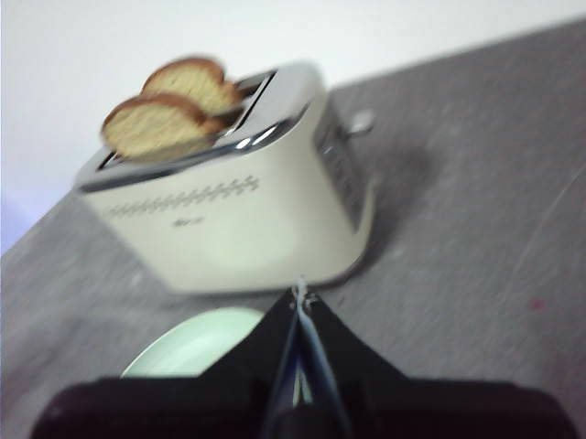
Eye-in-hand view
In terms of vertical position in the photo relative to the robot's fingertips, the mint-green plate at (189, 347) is further down.
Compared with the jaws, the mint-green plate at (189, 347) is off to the left.
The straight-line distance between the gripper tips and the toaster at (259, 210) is 20.7cm.
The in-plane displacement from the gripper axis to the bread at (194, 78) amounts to 9.6cm to the left and 5.5cm up.
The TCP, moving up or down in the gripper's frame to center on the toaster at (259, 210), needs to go 4.3cm down.
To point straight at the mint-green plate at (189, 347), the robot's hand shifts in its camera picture down.
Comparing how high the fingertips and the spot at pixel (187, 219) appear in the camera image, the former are lower.
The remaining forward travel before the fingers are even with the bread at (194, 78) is 28.7cm.
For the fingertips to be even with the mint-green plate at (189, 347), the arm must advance 21.8cm.
